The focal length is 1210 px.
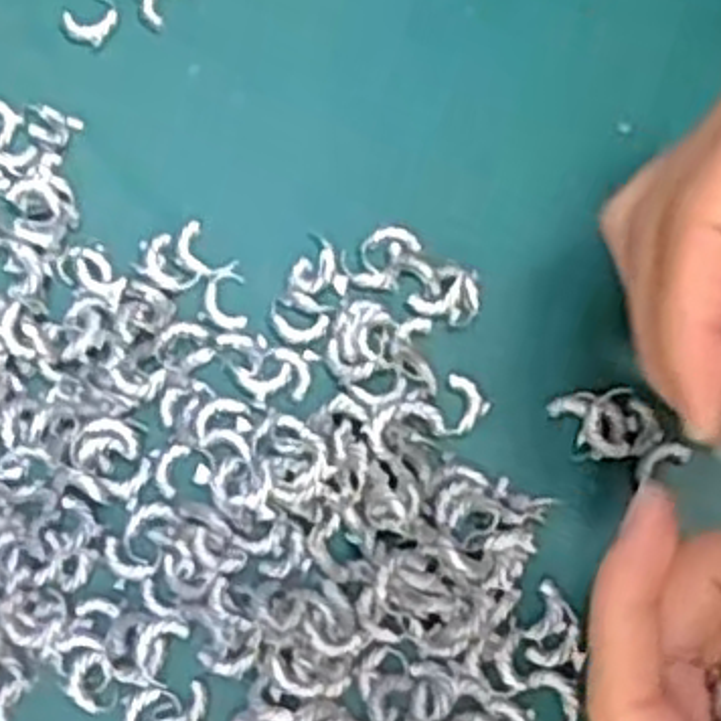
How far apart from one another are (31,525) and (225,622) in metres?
0.05

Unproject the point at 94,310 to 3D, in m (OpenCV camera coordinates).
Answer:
(-0.064, -0.012, 0.288)

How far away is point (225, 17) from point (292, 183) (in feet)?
0.16

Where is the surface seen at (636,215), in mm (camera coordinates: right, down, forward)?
(53, -28, 246)

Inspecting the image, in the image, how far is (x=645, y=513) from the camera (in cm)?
22.2

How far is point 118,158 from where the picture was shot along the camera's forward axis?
0.997 ft

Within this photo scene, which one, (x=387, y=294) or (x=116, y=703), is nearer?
(x=116, y=703)

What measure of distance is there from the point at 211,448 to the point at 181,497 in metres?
0.01

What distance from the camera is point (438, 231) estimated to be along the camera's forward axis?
0.982 ft

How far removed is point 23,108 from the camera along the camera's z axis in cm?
30.4

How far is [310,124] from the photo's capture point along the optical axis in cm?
31.1

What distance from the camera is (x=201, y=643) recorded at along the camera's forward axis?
26.7 cm

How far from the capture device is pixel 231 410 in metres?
0.28

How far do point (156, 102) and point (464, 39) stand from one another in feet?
0.26

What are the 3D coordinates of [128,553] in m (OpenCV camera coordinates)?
(-0.054, 0.045, 0.274)

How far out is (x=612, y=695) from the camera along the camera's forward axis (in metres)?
0.21

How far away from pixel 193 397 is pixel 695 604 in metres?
0.12

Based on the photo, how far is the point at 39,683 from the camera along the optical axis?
0.868 feet

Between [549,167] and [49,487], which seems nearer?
[49,487]

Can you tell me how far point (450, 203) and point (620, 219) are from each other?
5.9 cm

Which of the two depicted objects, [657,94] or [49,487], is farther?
[657,94]
